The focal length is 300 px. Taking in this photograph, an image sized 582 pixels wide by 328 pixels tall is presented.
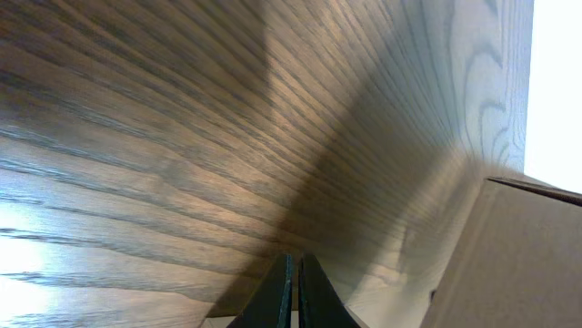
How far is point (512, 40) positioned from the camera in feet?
1.00

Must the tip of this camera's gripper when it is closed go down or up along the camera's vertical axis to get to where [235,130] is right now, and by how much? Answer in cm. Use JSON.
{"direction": "up", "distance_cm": 4.8}

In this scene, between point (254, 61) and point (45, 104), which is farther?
point (254, 61)

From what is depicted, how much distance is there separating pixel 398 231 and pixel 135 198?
0.947ft

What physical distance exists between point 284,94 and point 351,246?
0.563 ft

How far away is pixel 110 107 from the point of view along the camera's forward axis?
0.09m

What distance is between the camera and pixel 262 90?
0.413 feet

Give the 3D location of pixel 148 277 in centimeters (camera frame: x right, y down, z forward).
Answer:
(-6.4, 5.0, 12.9)

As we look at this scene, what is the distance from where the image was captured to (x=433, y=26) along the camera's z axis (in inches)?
7.59

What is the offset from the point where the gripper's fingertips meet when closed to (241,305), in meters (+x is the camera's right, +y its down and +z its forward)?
(-0.032, 0.056, 0.091)

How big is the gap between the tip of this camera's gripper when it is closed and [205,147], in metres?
0.06

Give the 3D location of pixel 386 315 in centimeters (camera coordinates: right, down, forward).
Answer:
(15.2, 24.7, 47.9)

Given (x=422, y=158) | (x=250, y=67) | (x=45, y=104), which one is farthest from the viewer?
(x=422, y=158)

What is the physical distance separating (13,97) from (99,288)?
0.08m

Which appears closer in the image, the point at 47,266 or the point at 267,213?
the point at 47,266

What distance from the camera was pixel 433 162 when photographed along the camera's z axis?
1.001ft

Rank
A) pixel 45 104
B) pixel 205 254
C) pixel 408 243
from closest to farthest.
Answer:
pixel 45 104 → pixel 205 254 → pixel 408 243

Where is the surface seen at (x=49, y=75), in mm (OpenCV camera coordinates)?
(-65, -24, 78)

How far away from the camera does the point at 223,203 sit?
13.9cm

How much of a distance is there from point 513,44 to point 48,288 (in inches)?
16.45

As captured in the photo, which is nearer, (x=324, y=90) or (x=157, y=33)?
(x=157, y=33)

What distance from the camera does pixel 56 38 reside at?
76 mm

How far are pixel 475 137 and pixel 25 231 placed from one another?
42.0 cm

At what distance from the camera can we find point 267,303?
62 millimetres

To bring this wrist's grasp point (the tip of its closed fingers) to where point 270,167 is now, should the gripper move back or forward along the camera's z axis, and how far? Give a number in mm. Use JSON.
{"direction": "forward", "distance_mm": 54}

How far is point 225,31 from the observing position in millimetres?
104
